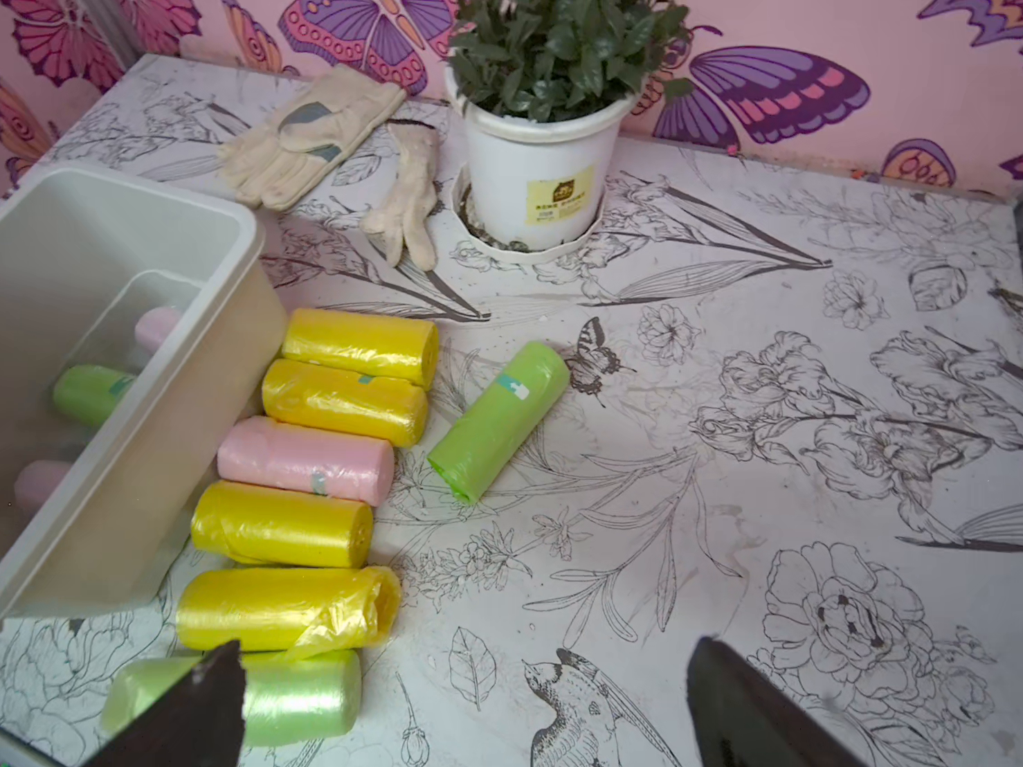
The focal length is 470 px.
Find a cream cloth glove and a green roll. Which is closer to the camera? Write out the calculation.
Cream cloth glove: pixel (278, 158), depth ≈ 56.4 cm
Green roll: pixel (486, 438), depth ≈ 35.9 cm
Compare the depths: 35.9 < 56.4
Closer: green roll
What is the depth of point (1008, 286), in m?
0.427
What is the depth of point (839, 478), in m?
0.369
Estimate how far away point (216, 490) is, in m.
0.357
